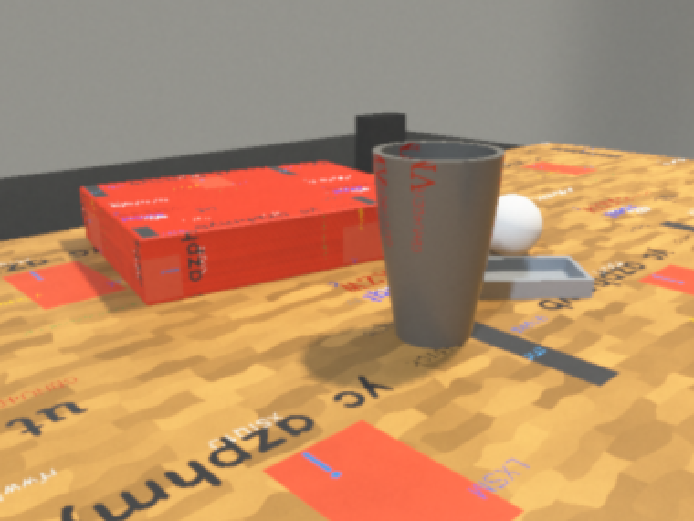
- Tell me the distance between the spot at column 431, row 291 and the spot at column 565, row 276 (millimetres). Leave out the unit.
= 133
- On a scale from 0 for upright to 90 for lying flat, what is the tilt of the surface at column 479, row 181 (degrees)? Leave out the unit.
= 4
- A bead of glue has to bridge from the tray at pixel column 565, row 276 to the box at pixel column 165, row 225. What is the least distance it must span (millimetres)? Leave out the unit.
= 47
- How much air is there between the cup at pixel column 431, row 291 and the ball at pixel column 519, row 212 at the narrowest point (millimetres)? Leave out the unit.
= 96
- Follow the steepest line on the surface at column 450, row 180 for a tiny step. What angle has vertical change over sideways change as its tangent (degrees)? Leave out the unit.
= 87
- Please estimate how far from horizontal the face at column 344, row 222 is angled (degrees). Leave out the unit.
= 90
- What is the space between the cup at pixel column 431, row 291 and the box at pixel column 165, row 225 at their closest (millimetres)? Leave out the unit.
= 84
